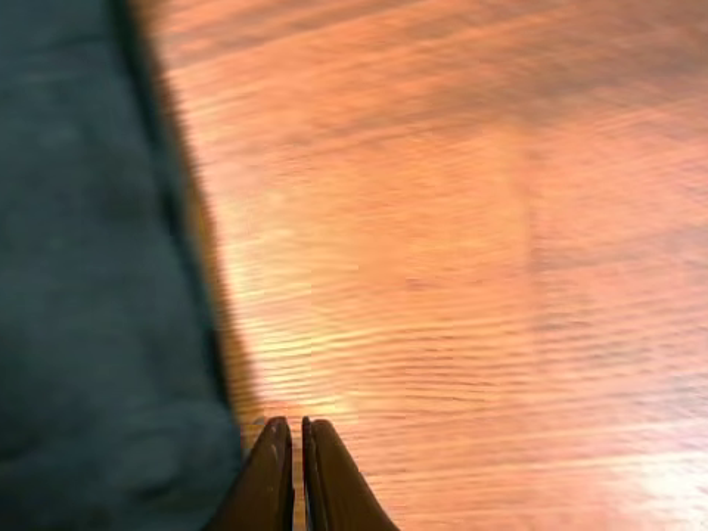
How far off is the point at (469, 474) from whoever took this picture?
I'd say 191 mm.
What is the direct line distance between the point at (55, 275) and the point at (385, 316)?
Straight line: 141 mm.
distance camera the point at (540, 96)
About 169 mm.
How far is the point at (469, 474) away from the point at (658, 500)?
That's roughly 67 mm.
